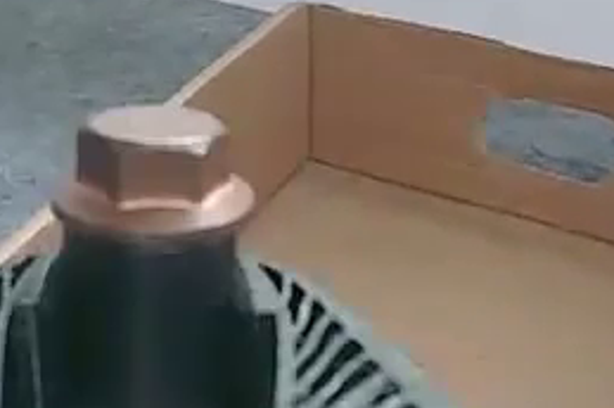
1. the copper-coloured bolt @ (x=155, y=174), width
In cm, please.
1.7 centimeters
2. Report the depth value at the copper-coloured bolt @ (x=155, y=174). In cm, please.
10.9 centimeters
